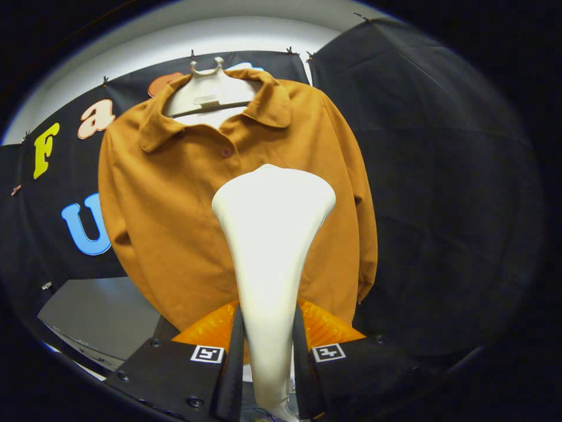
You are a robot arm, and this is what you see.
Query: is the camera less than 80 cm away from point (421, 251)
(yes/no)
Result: yes
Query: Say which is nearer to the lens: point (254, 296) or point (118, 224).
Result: point (254, 296)
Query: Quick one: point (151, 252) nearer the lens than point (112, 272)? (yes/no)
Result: yes
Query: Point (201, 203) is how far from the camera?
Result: roughly 24.1 cm
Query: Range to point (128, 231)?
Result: roughly 21.7 cm
